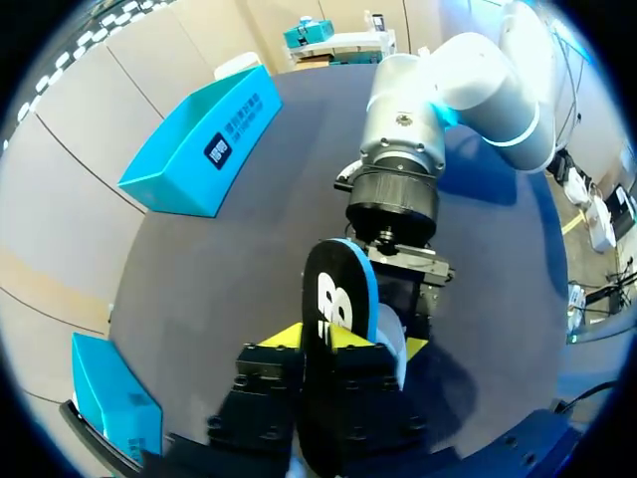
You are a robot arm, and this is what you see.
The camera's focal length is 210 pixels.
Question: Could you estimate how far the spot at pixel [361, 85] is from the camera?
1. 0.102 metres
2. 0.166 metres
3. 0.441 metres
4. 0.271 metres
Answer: 3

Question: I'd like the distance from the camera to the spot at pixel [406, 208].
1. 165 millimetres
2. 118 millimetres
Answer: 2

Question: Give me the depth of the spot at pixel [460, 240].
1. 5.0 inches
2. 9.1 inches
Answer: 2

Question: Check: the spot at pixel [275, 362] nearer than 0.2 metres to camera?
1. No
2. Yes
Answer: 2

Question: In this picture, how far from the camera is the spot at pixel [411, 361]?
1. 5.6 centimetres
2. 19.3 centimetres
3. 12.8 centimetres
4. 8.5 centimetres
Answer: 2

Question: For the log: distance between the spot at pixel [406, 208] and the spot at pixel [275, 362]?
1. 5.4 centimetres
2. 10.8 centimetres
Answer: 2

